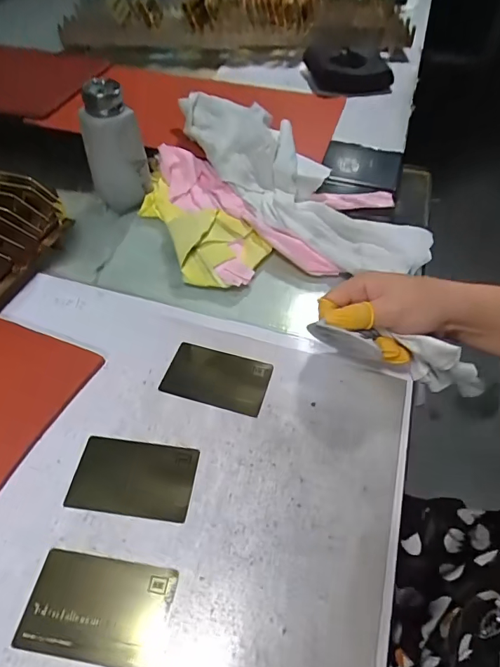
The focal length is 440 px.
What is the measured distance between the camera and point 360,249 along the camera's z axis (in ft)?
1.545

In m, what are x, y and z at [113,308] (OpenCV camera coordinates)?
(-0.130, -0.024, 0.423)

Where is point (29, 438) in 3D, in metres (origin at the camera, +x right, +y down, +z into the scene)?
(-0.178, 0.085, 0.359)

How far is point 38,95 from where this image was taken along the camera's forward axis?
0.773 m

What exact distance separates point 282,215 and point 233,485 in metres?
0.295

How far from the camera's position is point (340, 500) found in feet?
1.006

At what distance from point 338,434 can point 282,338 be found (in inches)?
4.05

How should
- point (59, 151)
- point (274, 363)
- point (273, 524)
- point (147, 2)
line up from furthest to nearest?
point (147, 2) → point (59, 151) → point (274, 363) → point (273, 524)

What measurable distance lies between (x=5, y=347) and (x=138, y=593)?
9.03 inches

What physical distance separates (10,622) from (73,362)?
7.32 inches

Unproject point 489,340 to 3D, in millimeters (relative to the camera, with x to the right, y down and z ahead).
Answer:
(193, 5, 357)

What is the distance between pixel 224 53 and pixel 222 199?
0.464 metres

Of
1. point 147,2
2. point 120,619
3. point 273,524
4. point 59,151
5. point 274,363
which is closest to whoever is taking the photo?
point 120,619

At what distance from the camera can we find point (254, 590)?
0.272m

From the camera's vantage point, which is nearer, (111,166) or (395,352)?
(395,352)

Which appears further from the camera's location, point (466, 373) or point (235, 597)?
point (466, 373)

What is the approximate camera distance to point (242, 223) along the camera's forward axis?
49.2 centimetres

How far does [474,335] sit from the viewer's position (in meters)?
0.358

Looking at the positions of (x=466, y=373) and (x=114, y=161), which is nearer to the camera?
(x=466, y=373)

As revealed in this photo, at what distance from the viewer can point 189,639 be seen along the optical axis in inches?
10.06

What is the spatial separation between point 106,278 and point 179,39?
0.614m

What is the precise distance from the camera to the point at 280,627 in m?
0.260

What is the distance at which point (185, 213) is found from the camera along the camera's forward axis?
49.6cm
